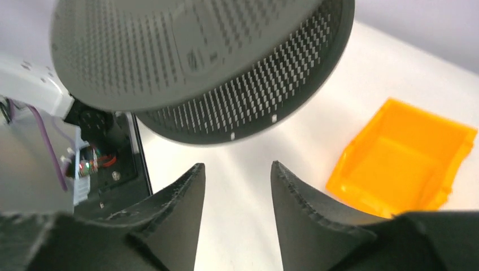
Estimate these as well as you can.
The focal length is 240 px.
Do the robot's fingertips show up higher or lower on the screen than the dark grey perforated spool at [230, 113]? lower
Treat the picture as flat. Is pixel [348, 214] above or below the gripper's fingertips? below
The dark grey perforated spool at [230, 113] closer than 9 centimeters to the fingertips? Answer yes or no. yes
